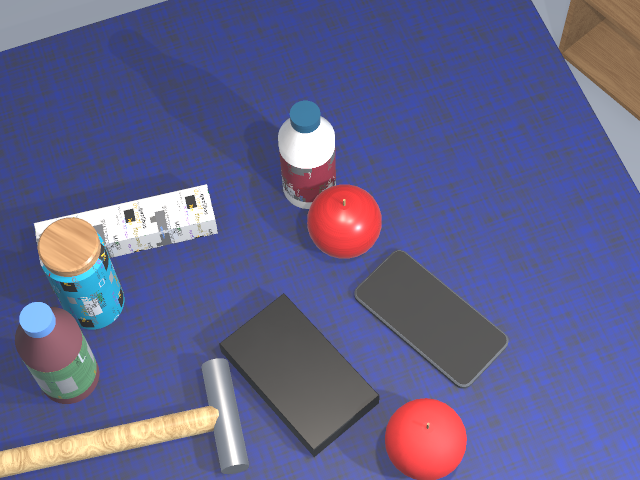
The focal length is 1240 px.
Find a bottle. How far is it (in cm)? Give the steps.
Position in the image: (56, 353)
Edges: (28, 368), (83, 335)
Apparent size = √((83 - 28)² + (368 - 335)²) = 64 px
Real size ≈ 5.8 cm
Depth = focal length · real size / apparent size = 1240 · 5.8 / 64 = 112.4 cm
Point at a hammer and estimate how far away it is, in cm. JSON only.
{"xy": [148, 432], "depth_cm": 119.1}
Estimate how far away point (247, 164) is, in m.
1.351
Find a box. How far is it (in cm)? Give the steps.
Position in the image: (299, 374)
Edges: (251, 318), (348, 428)
Apparent size = √((348 - 251)² + (428 - 318)²) = 147 px
Real size ≈ 14.9 cm
Depth = focal length · real size / apparent size = 1240 · 14.9 / 147 = 125.7 cm
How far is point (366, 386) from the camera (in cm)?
120.8
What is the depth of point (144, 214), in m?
1.288
